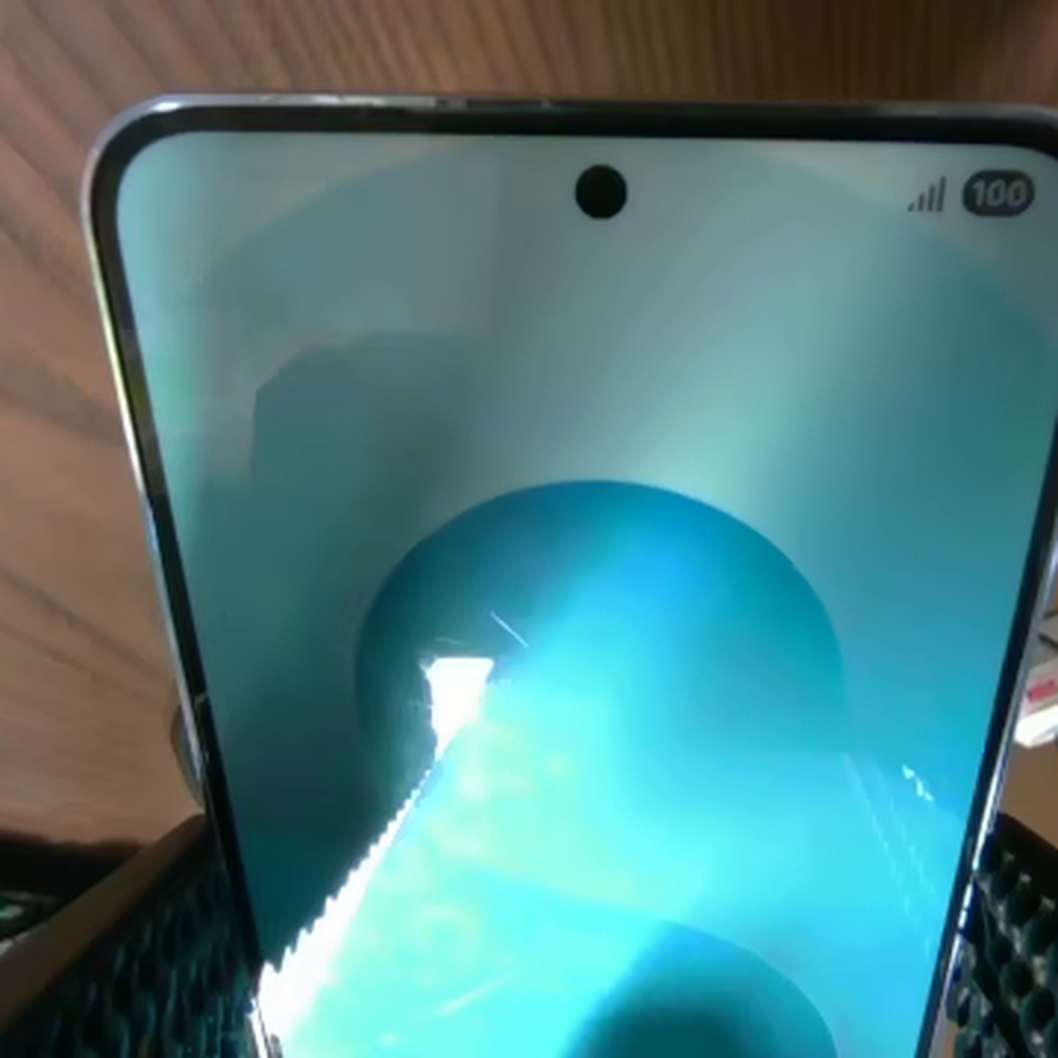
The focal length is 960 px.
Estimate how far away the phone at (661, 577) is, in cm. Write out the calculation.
Actual span ≈ 7.1 cm
Edges: (156, 574), (1047, 581)
Span in pixels = √((1047 − 156)² + (581 − 574)²) = 891 px
Distance = focal length × actual span / span in pixels = 960 × 7.1 / 891 = 7.6 cm
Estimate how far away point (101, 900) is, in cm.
7.4
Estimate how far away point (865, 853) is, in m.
0.086
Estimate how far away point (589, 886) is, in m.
0.089
